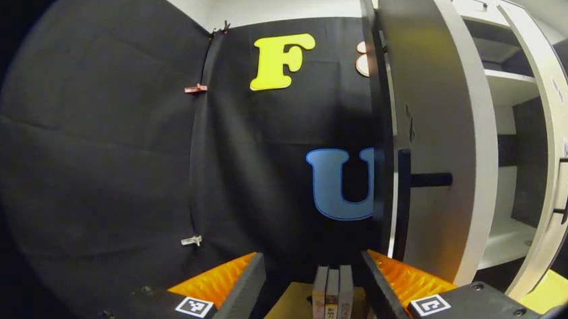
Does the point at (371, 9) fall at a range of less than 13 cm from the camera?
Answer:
Nope.
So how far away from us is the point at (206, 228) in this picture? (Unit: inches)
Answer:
About 34.3 in.
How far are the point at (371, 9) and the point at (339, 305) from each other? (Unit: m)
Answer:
About 0.790 m.
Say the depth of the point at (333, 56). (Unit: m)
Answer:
About 0.831 m.
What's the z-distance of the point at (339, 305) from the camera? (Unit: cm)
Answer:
About 41.9 cm.
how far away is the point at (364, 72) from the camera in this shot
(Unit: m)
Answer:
About 0.794 m.
